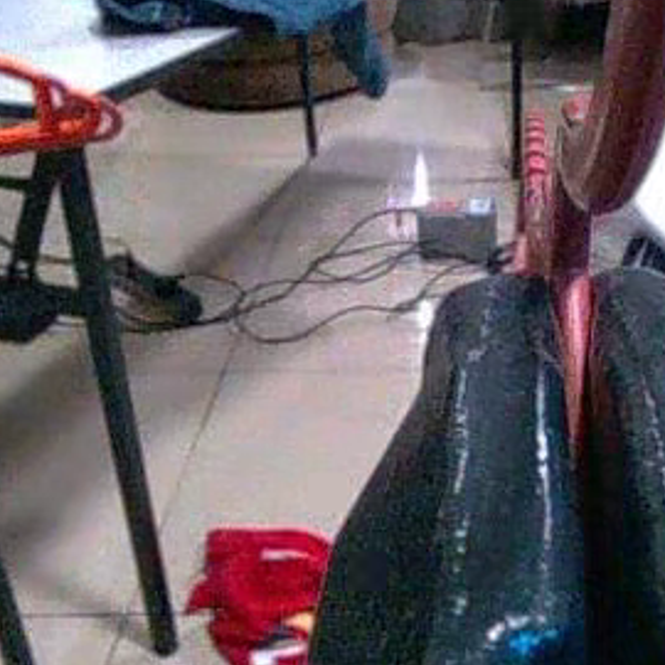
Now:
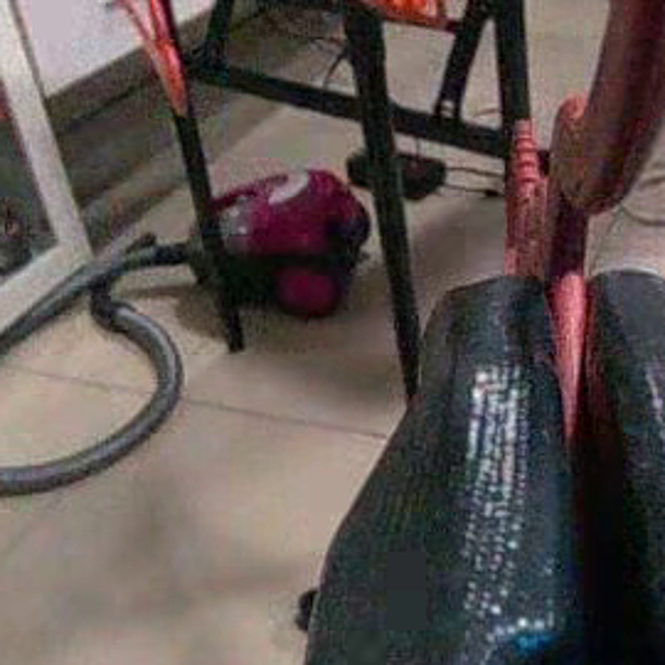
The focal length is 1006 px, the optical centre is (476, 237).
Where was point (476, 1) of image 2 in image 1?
[42, 161]
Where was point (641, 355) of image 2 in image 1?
on the gripper
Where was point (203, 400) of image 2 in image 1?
out of view
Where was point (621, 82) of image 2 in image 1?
on the gripper
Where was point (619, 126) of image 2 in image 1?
on the gripper
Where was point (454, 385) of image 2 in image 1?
on the gripper
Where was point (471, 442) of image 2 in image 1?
on the gripper
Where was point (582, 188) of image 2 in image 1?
on the gripper
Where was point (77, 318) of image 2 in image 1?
out of view
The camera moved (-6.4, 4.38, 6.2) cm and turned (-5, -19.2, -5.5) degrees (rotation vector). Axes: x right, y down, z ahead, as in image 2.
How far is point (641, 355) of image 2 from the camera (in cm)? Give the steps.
Match in image 1: it moves with the camera, so can't triangulate
Estimated depth ≈ 7.7 cm
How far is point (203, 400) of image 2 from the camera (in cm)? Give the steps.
Match in image 1: out of view, so can't triangulate
Estimated depth ≈ 135.7 cm
